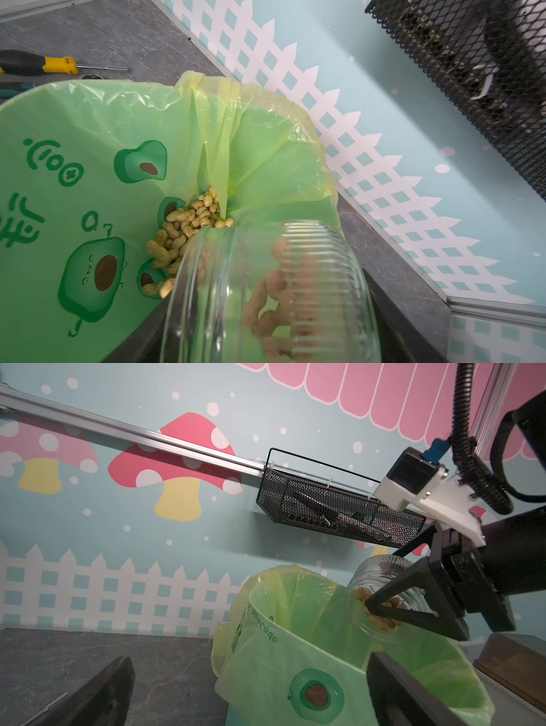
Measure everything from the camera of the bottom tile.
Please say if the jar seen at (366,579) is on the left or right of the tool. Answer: It's right for the jar seen at (366,579).
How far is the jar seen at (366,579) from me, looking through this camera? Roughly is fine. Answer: Roughly 262 mm.
